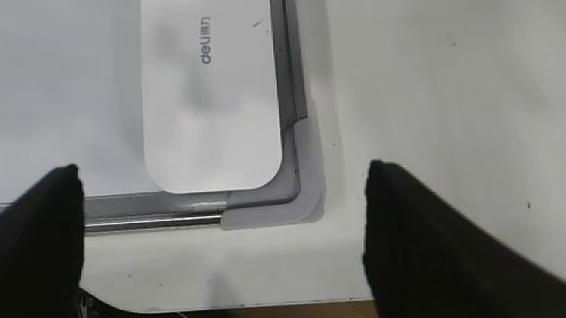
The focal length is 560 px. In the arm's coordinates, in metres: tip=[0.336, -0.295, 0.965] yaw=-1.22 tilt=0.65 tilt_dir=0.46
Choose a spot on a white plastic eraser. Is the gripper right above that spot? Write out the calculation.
White plastic eraser: pixel (209, 84)
Going straight down, the gripper lands at: (241, 204)
Error right in the picture: about -0.013 m
Error up in the picture: about 0.052 m
Picture right, in the arm's axes = (cos(yaw), sin(yaw)) = (cos(-1.22), sin(-1.22)) = (0.344, -0.939)
Picture up, in the arm's axes = (-sin(yaw), cos(yaw)) = (0.939, 0.344)
Move = error right * picture right + error up * picture up = -0.013 * (0.344, -0.939) + 0.052 * (0.939, 0.344) = (0.044, 0.030) m
New position = tip + move = (0.336, -0.295) + (0.044, 0.030) = (0.380, -0.265) m
Distance to move = sqrt(0.044^2 + 0.030^2) = 0.053 m
Lined up (within 0.02 m)? 0.053 >= 0.02, so no
